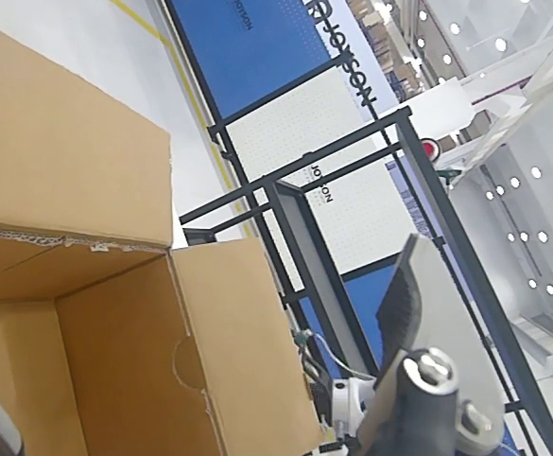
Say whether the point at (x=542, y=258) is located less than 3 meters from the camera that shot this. nope
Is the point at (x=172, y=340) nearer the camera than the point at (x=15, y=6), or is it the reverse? the point at (x=172, y=340)
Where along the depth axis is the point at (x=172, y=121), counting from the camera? 2.87 meters
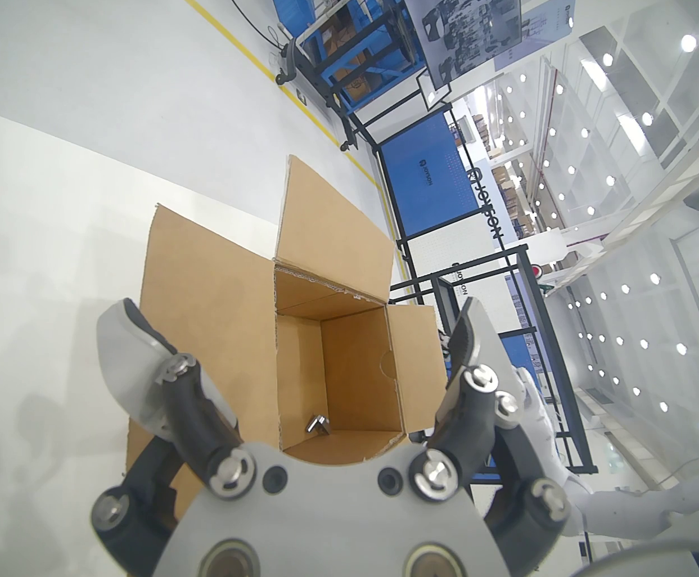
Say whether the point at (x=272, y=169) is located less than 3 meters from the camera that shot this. yep
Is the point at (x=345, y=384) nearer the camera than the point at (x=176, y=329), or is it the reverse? the point at (x=176, y=329)
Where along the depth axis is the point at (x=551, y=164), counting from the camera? 4.63 meters
